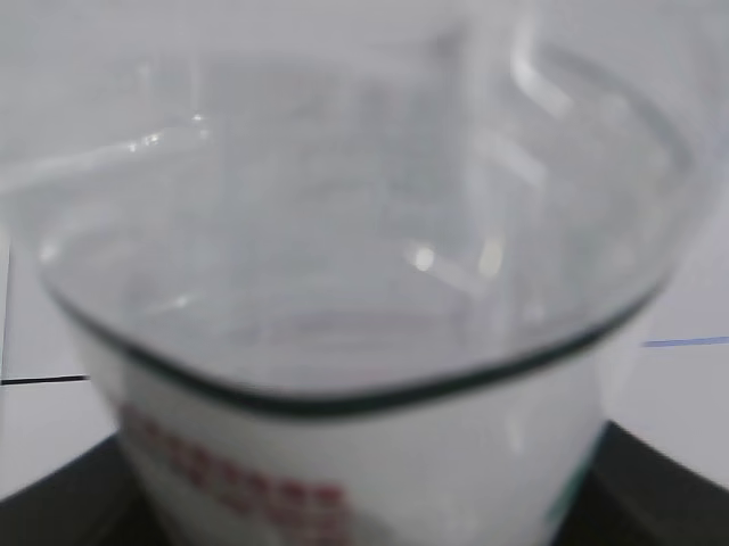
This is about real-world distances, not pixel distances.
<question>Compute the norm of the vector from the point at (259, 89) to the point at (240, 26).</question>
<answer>4.0cm</answer>
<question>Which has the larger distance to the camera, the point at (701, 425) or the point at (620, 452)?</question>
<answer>the point at (701, 425)</answer>
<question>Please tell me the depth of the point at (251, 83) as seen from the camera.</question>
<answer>34.3cm</answer>
